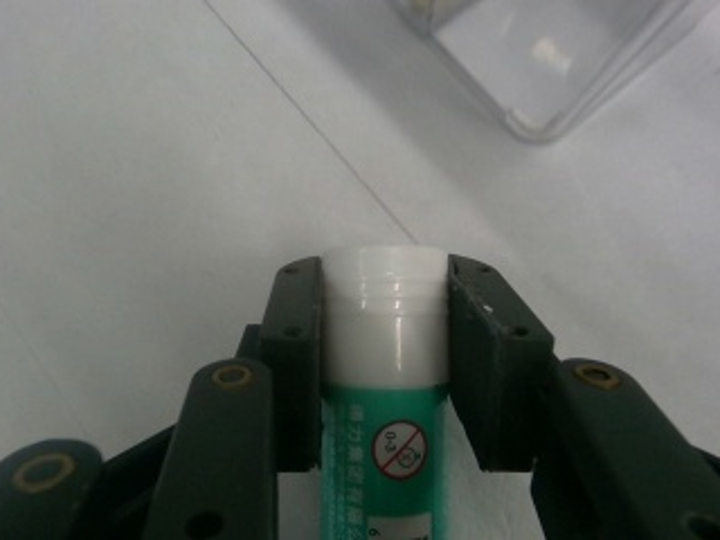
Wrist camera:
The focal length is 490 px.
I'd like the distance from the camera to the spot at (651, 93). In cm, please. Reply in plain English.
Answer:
I'd say 12.9 centimeters.
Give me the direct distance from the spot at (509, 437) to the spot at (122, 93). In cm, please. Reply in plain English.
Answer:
About 12.7 centimeters apart.
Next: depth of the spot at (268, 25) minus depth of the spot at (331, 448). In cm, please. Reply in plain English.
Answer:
The spot at (268, 25) is 4.9 centimeters farther back.
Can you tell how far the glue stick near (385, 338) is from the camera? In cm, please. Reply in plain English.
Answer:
About 8.5 centimeters.
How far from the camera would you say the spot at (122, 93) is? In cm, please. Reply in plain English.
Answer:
Around 13.0 centimeters.
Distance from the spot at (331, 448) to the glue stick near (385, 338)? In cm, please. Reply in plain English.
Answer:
Straight line: 2.1 centimeters.
